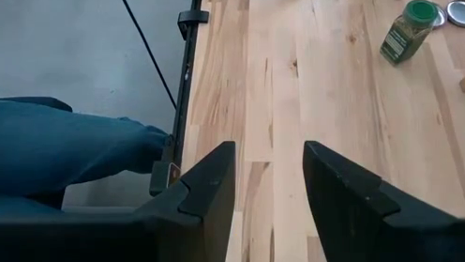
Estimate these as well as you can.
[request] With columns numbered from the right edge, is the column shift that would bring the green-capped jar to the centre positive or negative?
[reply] Positive.
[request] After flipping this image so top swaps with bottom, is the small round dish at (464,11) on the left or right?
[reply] Right.
